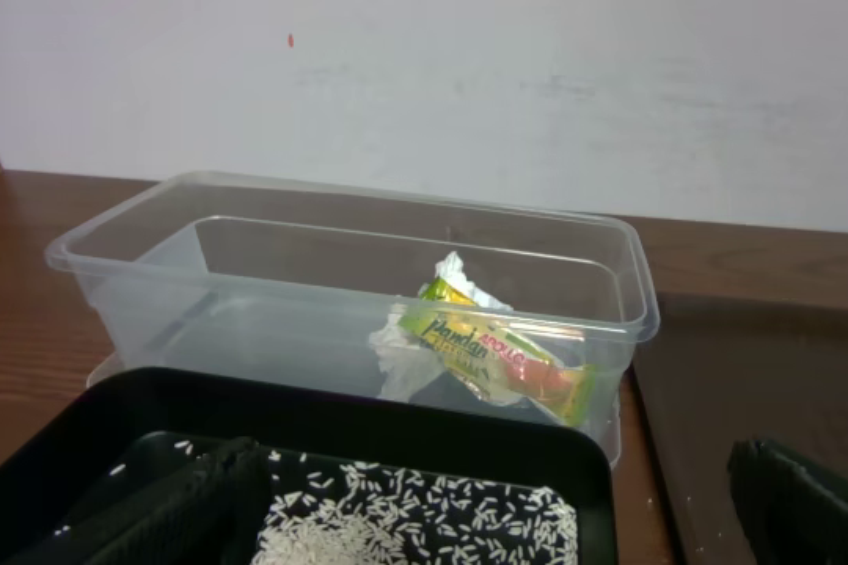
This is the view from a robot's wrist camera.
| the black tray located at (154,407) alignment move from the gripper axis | 19 centimetres left, 11 centimetres down. |
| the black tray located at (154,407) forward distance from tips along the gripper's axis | 15 centimetres. |
